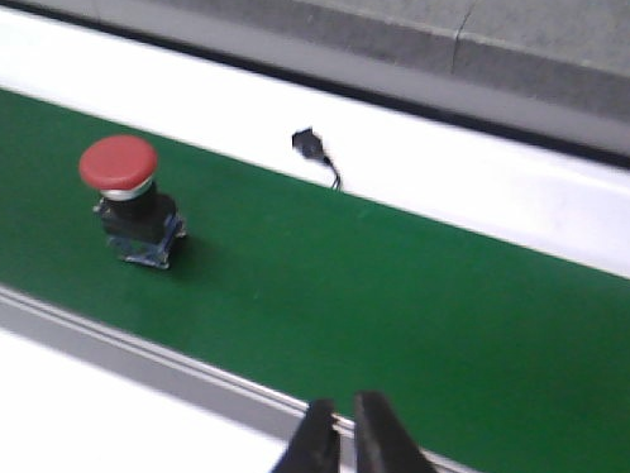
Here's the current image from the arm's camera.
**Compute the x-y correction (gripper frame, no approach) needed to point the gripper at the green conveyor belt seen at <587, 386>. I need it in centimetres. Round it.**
It's 13 cm to the right and 10 cm down.

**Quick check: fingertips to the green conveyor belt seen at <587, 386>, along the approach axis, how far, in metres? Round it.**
Something like 0.19 m.

